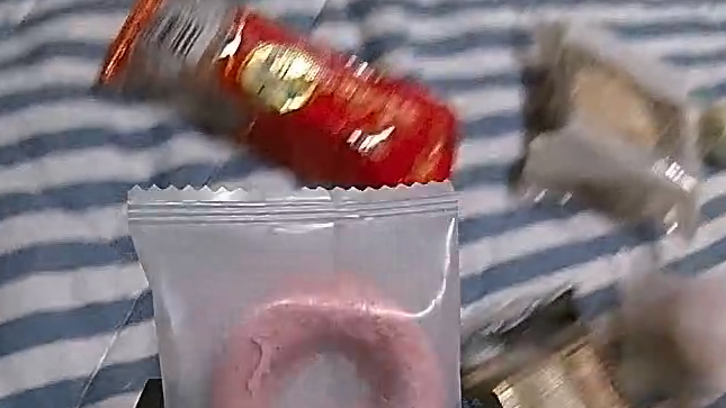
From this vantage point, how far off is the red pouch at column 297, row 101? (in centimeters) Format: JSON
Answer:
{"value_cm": 26}
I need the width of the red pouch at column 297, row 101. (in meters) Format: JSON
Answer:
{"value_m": 0.05}
